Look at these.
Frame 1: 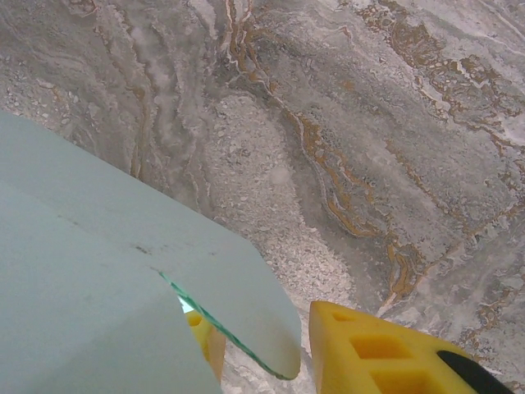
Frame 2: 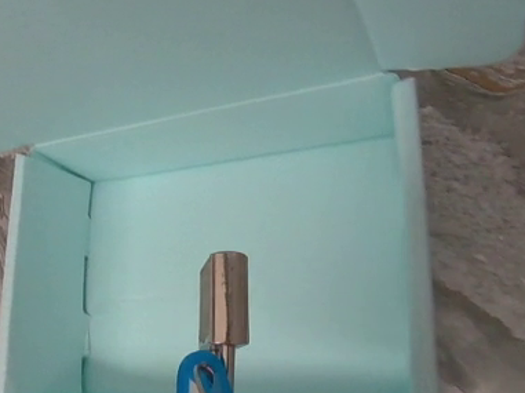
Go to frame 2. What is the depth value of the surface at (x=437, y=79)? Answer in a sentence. I'd estimate 21 centimetres.
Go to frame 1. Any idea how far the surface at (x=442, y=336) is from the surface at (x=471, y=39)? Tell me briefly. Roughly 19 centimetres.
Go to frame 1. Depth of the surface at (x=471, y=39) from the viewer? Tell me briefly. 21 centimetres.
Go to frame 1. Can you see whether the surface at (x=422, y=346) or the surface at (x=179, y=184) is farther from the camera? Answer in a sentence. That would be the surface at (x=179, y=184).
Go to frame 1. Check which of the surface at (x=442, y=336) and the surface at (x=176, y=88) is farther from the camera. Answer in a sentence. It's the surface at (x=176, y=88).
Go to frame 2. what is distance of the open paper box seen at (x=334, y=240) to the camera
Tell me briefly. Around 21 centimetres.
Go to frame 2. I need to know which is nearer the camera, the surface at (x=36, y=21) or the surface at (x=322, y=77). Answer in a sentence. It looks like the surface at (x=36, y=21) is nearer.
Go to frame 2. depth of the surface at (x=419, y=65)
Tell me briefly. Approximately 15 centimetres.
